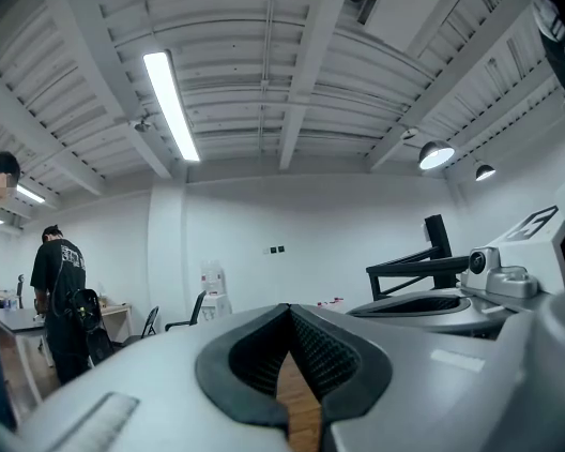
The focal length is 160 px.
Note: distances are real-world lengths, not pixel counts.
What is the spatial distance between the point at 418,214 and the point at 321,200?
7.344 feet

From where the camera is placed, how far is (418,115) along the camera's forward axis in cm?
146.3

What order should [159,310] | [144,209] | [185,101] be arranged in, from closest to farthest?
1. [185,101]
2. [159,310]
3. [144,209]

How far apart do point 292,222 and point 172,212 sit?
5.636 feet

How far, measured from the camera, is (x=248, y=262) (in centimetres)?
214.5

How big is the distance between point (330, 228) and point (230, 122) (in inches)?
78.98

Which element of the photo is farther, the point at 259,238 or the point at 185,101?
the point at 259,238

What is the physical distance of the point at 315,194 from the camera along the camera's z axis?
8.366 ft

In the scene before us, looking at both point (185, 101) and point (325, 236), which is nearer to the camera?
point (185, 101)

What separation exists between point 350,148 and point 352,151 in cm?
12.5

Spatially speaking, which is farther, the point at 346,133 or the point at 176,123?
the point at 346,133

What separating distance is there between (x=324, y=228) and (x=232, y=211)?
1403 millimetres

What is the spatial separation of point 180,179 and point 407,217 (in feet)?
13.22

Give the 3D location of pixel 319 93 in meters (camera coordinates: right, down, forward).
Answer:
(0.406, -1.480, 1.493)

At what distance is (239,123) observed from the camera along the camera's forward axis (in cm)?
175.1

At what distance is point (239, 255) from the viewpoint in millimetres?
2149

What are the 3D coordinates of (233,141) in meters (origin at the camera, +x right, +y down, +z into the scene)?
(-0.671, -1.162, 2.046)

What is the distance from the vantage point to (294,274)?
2.20m

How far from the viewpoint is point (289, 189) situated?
8.242 feet

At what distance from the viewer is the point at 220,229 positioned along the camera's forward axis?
7.216 ft

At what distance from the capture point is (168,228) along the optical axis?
6.291ft

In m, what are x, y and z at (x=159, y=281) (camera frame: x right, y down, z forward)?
(-1.561, 0.694, 1.710)

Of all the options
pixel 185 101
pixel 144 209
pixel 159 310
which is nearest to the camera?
pixel 185 101
